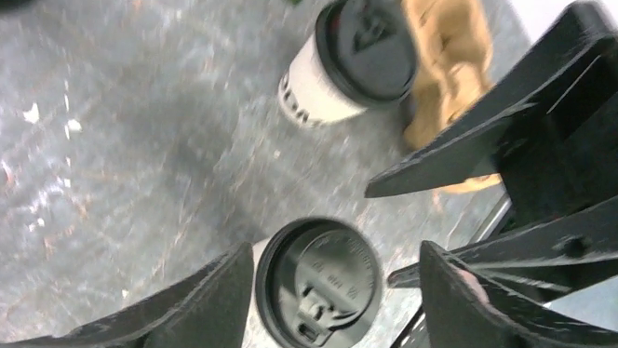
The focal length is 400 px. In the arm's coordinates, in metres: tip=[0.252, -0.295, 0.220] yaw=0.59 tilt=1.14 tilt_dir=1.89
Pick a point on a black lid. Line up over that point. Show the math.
Black lid: pixel (364, 39)
Going straight down, the gripper lands at: (206, 263)
Offset right in the picture ~ 0.077 m
Offset up in the picture ~ 0.158 m
Picture right, in the arm's axes = (cos(yaw), sin(yaw)) = (cos(0.59), sin(0.59)) = (0.831, 0.556)
Picture up, in the arm's axes = (-sin(yaw), cos(yaw)) = (-0.556, 0.831)
Move = offset right * picture right + offset up * picture up = 0.077 * (0.831, 0.556) + 0.158 * (-0.556, 0.831) = (-0.024, 0.174) m
Goal = tip + move = (0.252, -0.295) + (-0.024, 0.174) = (0.228, -0.121) m
Distance to move = sqrt((-0.024)**2 + 0.174**2) = 0.176 m
Already lined up (within 0.02 m)? 0.176 >= 0.02, so no
